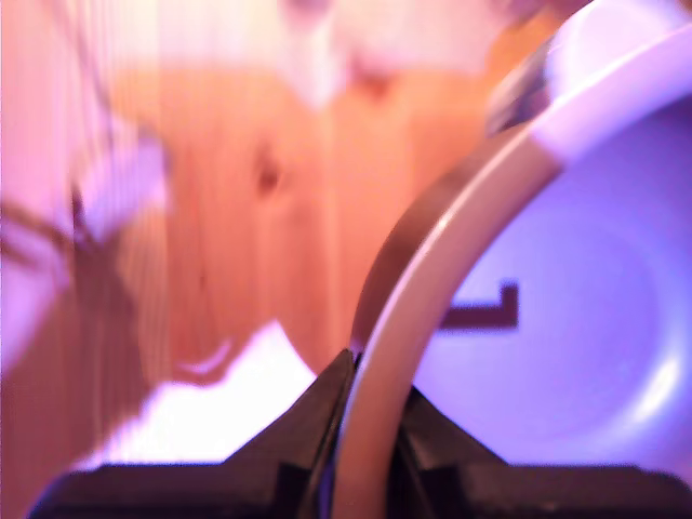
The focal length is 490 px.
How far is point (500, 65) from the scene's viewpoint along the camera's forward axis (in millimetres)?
333

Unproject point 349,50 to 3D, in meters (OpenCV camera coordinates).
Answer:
(-0.002, -0.129, 0.305)

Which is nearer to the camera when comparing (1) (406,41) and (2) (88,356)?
(2) (88,356)

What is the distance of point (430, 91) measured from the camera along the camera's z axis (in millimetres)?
319

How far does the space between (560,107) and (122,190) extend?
0.247 metres

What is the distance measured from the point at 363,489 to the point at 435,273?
41 millimetres

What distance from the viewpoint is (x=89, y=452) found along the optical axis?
0.258m

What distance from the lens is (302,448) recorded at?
83 mm

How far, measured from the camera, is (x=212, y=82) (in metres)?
0.282

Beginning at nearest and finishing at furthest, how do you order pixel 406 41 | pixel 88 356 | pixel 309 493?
pixel 309 493 < pixel 88 356 < pixel 406 41

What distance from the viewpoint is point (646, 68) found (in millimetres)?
76

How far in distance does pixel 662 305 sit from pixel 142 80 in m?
0.267

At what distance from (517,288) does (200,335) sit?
19.2cm

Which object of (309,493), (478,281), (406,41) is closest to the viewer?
(309,493)

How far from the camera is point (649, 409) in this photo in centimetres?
15.4

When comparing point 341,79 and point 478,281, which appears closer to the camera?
point 478,281

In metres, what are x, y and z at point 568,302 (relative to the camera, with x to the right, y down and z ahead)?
(0.063, 0.012, 0.143)

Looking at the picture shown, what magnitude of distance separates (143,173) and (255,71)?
0.088 m

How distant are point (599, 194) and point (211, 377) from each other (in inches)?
8.70

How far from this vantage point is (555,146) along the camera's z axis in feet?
0.253

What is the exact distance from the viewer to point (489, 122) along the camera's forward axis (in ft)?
1.024

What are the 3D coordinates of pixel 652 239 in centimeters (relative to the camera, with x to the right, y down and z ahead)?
(8.5, -0.6, 14.0)

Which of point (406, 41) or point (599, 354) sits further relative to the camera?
point (406, 41)
